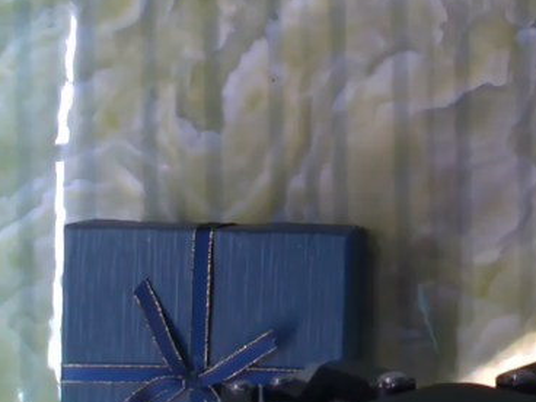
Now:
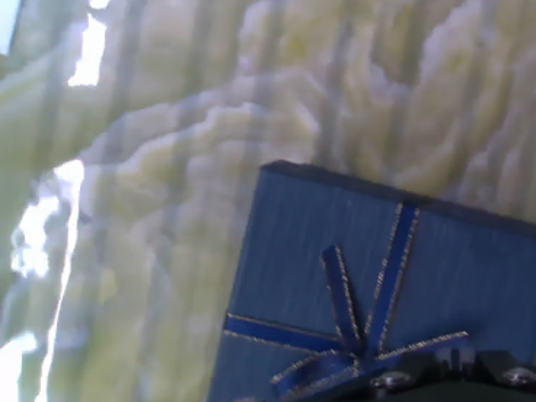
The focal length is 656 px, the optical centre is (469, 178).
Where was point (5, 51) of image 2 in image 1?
out of view
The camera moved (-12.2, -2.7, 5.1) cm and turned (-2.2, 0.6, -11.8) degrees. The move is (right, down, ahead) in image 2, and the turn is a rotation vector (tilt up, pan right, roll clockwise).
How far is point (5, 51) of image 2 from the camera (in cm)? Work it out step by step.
In image 1: out of view, so can't triangulate
Estimated depth ≈ 37.0 cm
